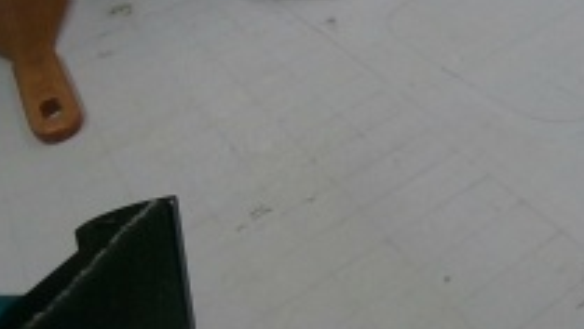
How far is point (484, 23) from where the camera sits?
30.7 centimetres

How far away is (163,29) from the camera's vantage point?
15.48 inches

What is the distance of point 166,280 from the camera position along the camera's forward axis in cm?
9.1

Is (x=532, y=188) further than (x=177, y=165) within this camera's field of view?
No

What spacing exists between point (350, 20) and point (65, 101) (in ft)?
0.510

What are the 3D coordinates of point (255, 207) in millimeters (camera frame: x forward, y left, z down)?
(252, 14, 18)

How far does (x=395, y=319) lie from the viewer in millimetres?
193

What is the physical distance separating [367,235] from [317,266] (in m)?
0.022

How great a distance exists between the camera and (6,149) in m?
0.337

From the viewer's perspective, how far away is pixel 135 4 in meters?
0.431

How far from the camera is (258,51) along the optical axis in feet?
1.132

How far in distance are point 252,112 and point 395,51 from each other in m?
0.078

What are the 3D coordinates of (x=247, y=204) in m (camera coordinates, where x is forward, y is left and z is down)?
(0.254, 0.017, 0.017)

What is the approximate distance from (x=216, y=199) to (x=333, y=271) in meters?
0.069

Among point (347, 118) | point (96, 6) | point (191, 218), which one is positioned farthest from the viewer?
point (96, 6)

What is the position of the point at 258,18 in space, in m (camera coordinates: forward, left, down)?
(0.375, 0.018, -0.087)

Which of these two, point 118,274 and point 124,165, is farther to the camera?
point 124,165

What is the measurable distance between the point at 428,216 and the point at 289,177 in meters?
0.065

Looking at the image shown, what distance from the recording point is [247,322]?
0.689ft

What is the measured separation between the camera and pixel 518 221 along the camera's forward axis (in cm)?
20.6

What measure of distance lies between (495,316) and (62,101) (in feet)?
0.832

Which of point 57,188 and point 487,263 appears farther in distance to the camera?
point 57,188

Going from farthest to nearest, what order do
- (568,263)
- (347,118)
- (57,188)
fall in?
(57,188), (347,118), (568,263)
